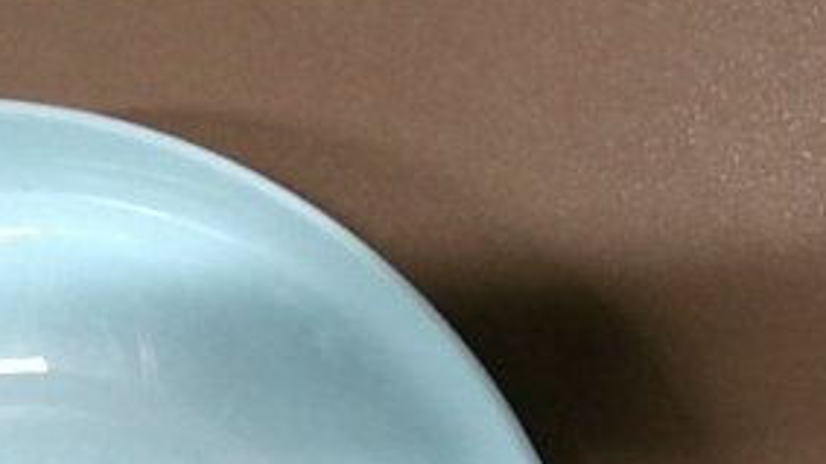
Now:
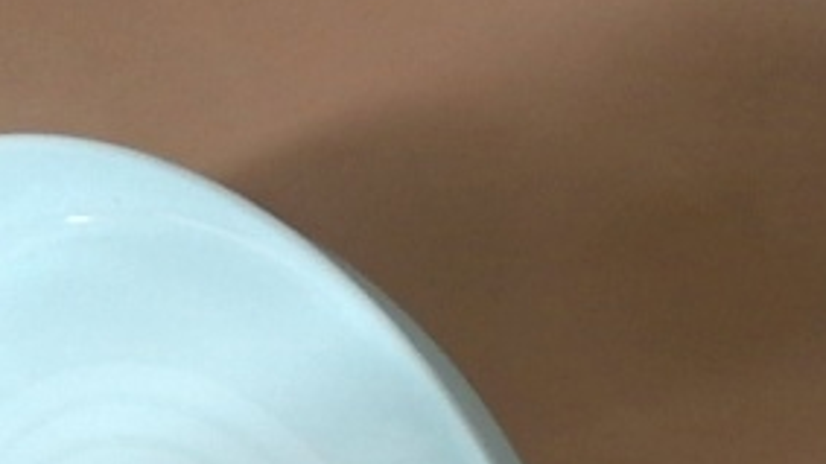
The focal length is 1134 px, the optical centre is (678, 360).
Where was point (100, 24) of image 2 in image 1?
out of view
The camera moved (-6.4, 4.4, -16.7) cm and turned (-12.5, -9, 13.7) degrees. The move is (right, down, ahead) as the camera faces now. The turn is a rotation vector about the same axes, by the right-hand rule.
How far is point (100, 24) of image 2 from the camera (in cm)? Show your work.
Match in image 1: out of view, so can't triangulate
Depth ~ 34.8 cm
